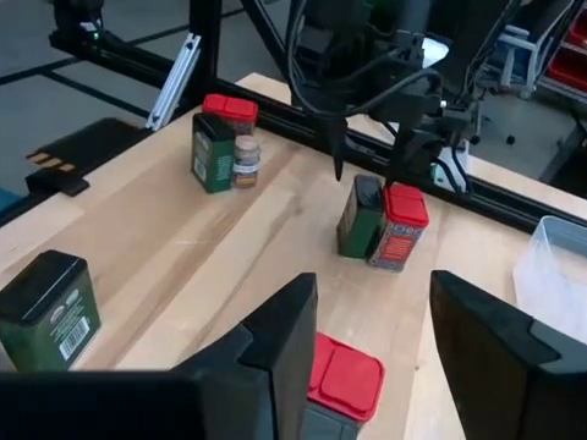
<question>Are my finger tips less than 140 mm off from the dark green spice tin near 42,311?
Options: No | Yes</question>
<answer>No</answer>
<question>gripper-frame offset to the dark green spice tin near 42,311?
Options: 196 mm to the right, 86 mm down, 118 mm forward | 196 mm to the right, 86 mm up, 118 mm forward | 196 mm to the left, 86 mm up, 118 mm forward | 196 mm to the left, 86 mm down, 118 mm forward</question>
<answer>196 mm to the left, 86 mm down, 118 mm forward</answer>
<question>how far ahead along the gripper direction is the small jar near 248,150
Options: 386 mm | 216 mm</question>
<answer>386 mm</answer>
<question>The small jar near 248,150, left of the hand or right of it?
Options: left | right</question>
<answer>left</answer>
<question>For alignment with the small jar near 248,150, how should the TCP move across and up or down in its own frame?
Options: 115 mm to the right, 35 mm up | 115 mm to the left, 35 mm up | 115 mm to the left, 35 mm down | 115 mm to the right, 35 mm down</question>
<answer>115 mm to the left, 35 mm down</answer>
